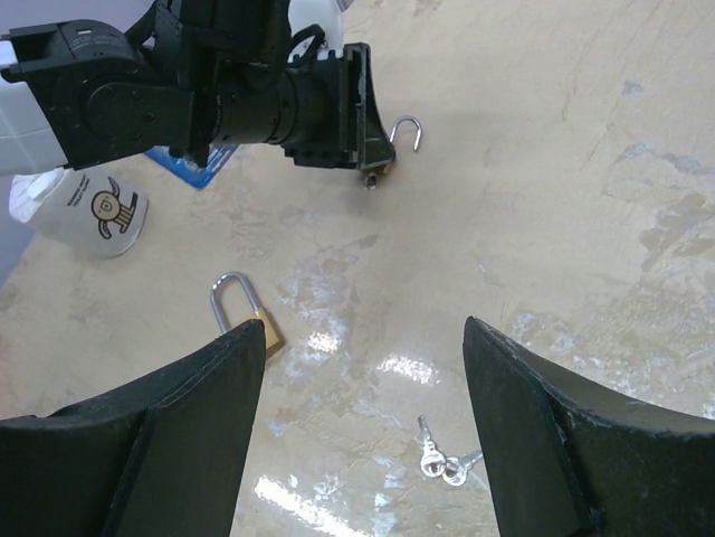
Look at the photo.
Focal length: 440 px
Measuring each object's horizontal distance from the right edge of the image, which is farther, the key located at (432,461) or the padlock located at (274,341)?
the padlock

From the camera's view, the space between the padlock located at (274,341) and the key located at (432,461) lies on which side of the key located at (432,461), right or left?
left

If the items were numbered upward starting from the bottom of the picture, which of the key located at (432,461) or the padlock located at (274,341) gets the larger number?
the padlock

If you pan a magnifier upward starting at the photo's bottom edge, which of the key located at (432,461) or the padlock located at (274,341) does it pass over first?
the key

